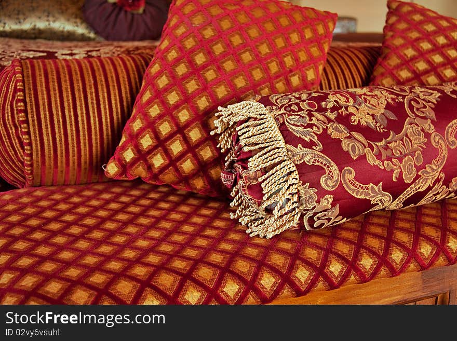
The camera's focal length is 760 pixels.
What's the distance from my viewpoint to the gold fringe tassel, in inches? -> 42 inches
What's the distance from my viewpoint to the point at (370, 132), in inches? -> 43 inches
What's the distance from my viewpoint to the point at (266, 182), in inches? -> 41 inches
